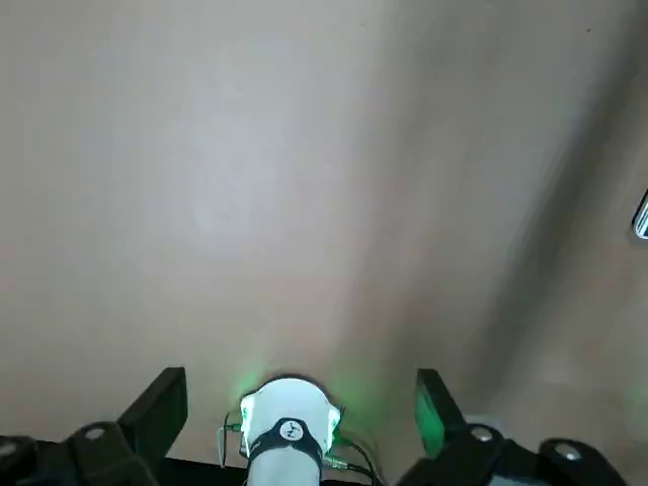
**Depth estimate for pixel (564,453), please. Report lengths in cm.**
8.9 centimeters.

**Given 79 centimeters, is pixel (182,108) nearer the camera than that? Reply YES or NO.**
YES.

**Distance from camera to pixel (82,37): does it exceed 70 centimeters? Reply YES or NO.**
NO.

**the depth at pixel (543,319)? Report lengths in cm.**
68.2 centimeters.

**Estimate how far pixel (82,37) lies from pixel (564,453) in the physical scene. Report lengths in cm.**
65.8 centimeters.

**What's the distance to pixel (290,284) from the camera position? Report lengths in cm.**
65.4 centimeters.

